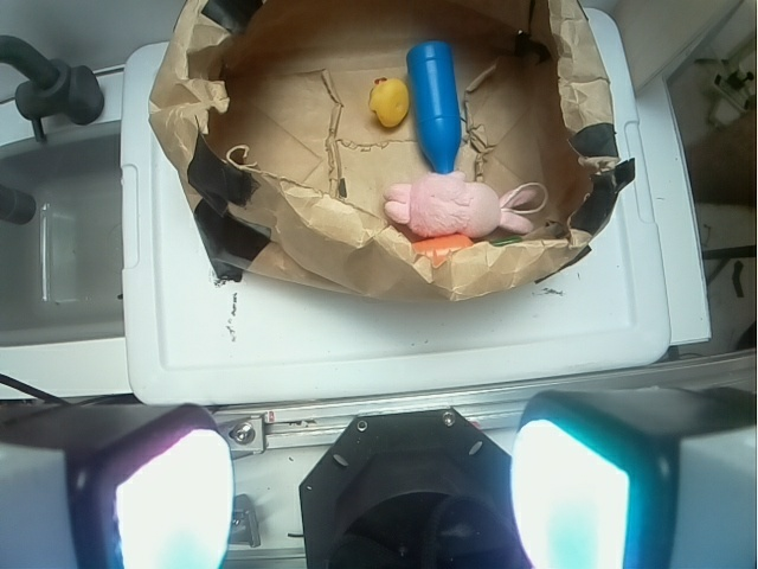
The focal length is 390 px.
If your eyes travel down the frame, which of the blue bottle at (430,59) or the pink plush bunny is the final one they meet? the pink plush bunny
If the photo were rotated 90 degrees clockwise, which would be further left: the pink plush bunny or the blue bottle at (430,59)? the pink plush bunny
